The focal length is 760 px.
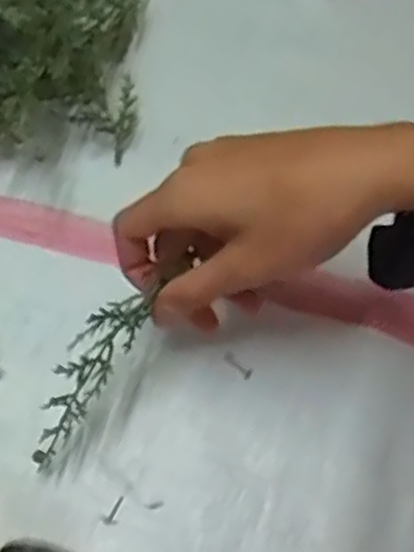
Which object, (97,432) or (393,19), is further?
(393,19)

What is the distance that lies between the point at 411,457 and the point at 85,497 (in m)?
0.187

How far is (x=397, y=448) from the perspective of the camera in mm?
438

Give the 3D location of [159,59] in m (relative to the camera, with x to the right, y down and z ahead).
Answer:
(-0.038, -0.168, 0.603)

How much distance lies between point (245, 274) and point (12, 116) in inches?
7.16

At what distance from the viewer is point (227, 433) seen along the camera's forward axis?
425 mm

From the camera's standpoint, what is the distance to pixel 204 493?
0.411 metres

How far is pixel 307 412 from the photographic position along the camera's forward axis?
1.424ft

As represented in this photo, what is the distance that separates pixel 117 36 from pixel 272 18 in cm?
12.5

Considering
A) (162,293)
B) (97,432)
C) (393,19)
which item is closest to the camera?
(162,293)

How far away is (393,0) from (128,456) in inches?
14.30

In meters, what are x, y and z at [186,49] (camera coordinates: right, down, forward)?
(-0.016, -0.174, 0.599)

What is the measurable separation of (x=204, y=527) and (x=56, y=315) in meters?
0.147

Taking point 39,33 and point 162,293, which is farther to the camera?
point 39,33

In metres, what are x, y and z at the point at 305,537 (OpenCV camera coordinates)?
(0.053, 0.141, 0.409)

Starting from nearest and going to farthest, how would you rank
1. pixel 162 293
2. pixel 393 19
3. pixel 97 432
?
1. pixel 162 293
2. pixel 97 432
3. pixel 393 19

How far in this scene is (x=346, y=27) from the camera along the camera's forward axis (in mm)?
569

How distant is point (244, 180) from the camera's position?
343 mm

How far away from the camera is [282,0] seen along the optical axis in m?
0.570

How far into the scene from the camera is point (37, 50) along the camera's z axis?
45.6cm

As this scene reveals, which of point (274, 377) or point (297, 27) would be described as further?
point (297, 27)

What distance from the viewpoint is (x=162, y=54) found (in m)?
0.603

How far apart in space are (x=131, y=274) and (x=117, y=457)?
104 mm
